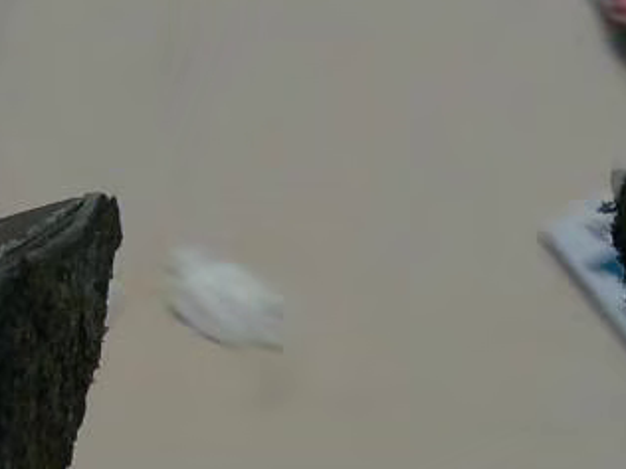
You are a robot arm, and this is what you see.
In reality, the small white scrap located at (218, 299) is 4.2 cm wide.
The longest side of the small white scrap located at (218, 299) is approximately 6.5 cm.
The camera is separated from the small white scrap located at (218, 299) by 44.1 cm.
